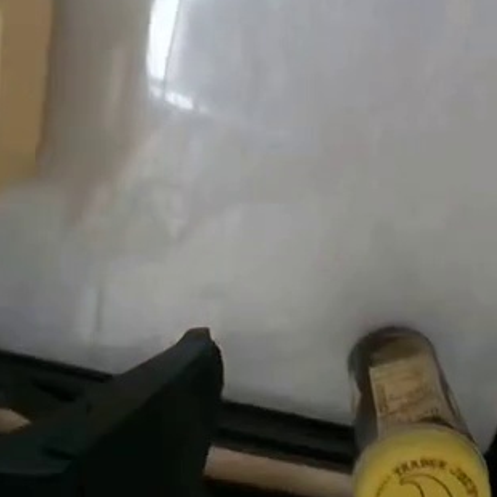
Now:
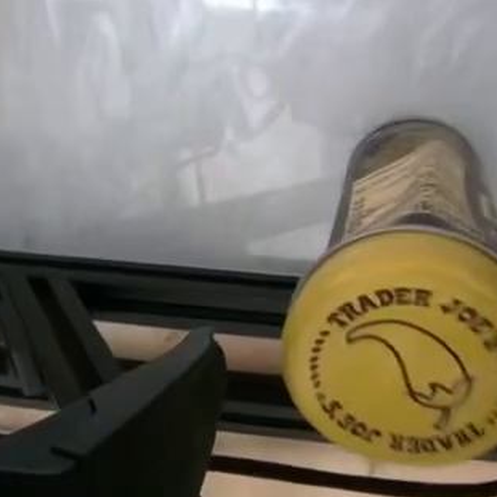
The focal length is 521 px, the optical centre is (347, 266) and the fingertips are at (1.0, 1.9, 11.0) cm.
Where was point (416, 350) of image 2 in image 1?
[432, 491]
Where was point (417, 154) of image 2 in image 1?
[414, 361]
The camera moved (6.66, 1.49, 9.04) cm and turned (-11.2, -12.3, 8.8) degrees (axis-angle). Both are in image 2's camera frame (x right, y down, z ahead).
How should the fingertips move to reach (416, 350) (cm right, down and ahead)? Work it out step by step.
Match in image 1: (432, 491)
Lens distortion: small
With the camera's turn undone = (432, 491) rotated by (11.2, 12.3, -8.8) degrees = (570, 365)
Shift in x = 570 - 416 = 154 px
Pixels from centre = 570 - 347 = 223 px
Depth = (focal length × move right - pixels from centre × move ahead) / shift = (521 × 6.66 - 223 × 9.04) / 154 = (3469.86 - 2015.92) / 154 = 1453.94 / 154 = 9.4 cm
Right of the camera = (x - centre x) × depth / focal length = (416 - 347) × 9.4 / 521 = 1.2 cm
Down from the camera = (y - centre y) × depth / focal length = (350 - 266) × 9.4 / 521 = 1.5 cm
Offset = (right, down, depth) - fingertips = (1.2, 1.5, 9.4) - (1.0, 1.9, 11.0) = (0.2, -0.4, -1.6) cm
If I closed now, would that point be between the fingertips? yes
